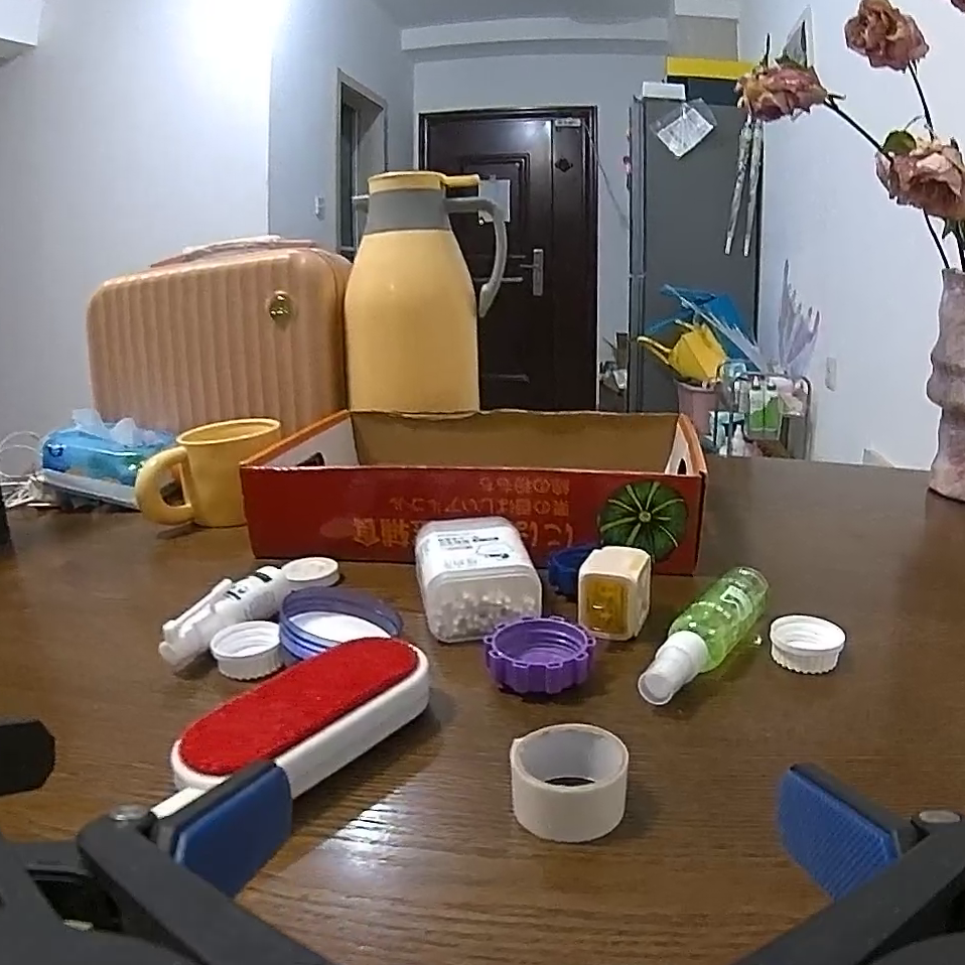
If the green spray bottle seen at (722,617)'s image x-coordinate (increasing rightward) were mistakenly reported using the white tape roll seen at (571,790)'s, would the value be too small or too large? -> Too small.
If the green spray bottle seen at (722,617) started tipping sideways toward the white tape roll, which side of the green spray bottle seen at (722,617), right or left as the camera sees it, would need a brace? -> Left.
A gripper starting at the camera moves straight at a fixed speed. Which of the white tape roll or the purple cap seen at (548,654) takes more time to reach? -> The purple cap.
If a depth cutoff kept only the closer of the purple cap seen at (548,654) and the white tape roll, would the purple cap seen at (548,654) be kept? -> No.
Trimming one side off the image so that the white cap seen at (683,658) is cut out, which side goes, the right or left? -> Right.
